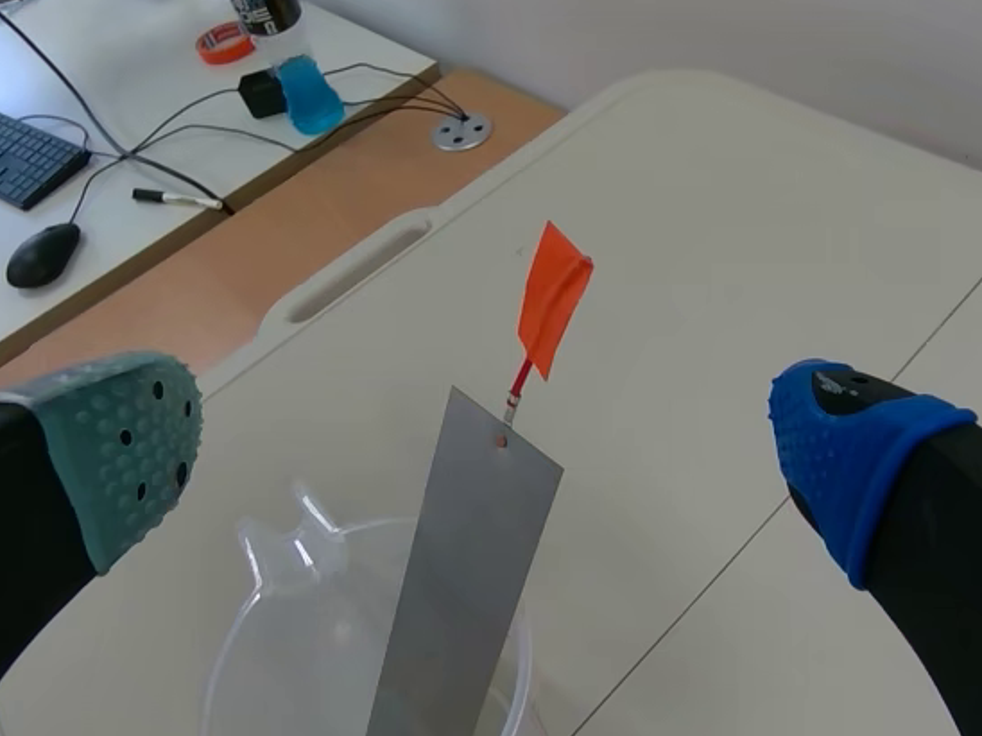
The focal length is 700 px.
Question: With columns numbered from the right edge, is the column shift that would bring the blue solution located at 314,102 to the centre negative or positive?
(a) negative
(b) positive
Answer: a

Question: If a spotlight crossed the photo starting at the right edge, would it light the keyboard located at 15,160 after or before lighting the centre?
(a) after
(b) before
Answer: a

